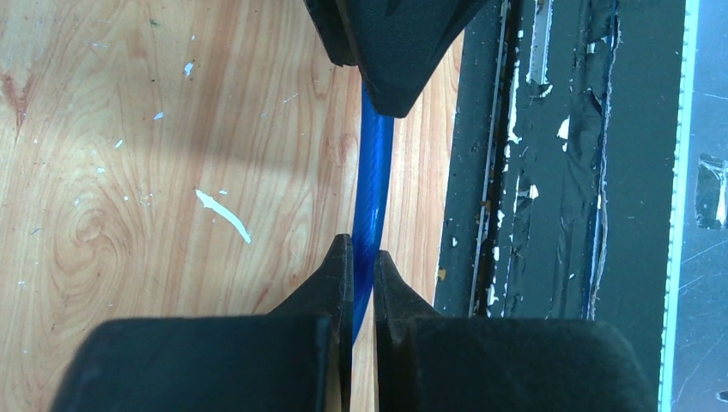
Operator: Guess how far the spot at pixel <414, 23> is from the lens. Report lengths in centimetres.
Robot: About 9.7 cm
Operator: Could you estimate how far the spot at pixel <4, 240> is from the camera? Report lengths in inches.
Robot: About 6.1 in
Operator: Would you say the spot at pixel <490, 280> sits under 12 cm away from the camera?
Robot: Nope
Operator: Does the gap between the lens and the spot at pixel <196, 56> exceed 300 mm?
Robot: Nope
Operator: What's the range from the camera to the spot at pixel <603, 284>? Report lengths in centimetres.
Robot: About 21.6 cm
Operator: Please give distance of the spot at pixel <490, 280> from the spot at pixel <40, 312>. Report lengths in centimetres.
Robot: About 21.4 cm
